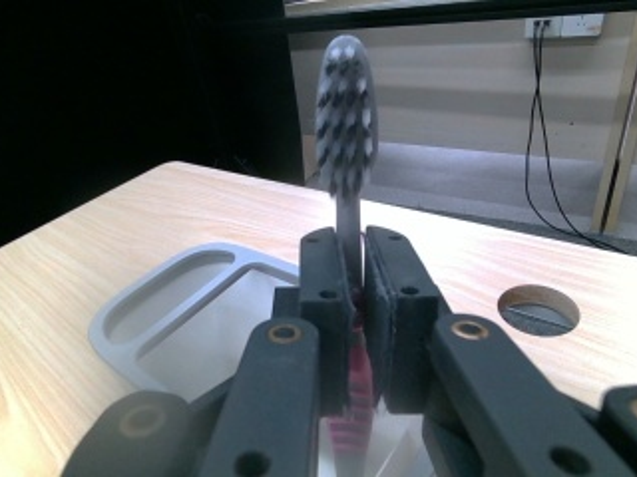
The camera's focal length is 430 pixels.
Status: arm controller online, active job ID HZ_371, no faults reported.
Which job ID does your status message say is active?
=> HZ_371
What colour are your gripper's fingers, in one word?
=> Black
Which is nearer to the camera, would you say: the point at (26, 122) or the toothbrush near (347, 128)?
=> The toothbrush near (347, 128).
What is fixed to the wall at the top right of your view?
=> A power socket
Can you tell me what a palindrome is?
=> A palindrome is a word or phrase that reads the same forwards and backwards.
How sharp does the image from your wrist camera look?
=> Slightly soft and grainy
